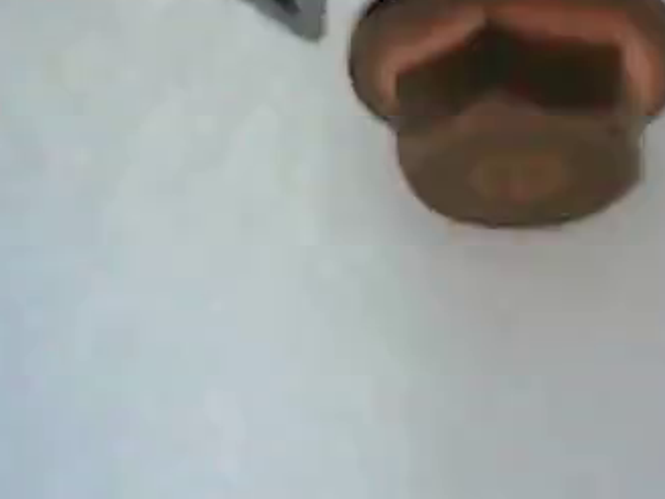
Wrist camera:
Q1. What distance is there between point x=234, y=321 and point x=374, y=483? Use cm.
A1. About 4.3 centimetres apart.

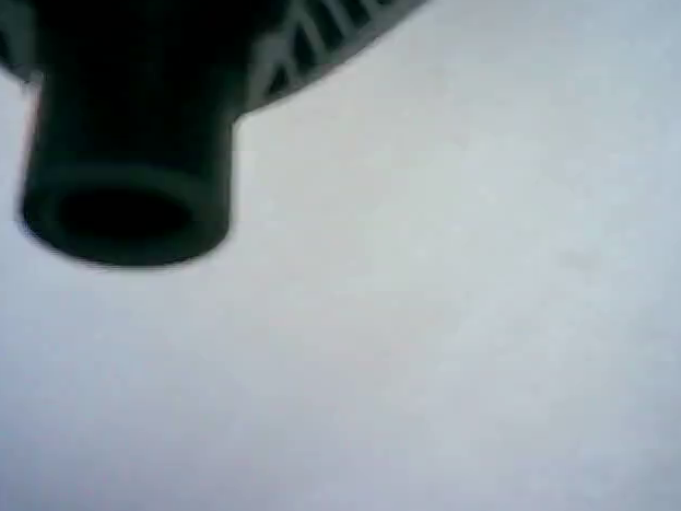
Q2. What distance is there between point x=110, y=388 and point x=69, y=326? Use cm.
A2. About 3.5 centimetres apart.

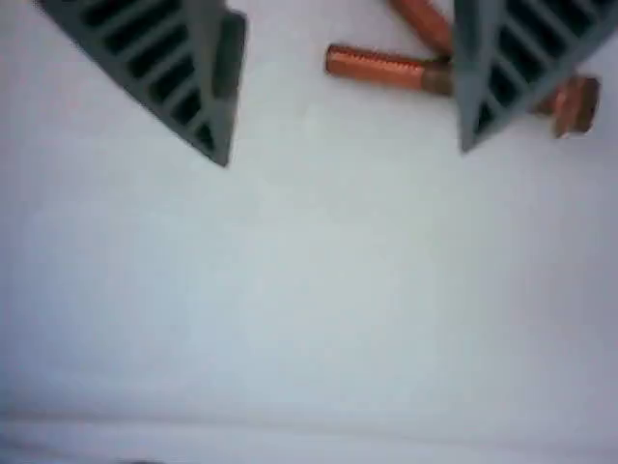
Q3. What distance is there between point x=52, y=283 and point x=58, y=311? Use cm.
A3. About 1.9 centimetres apart.

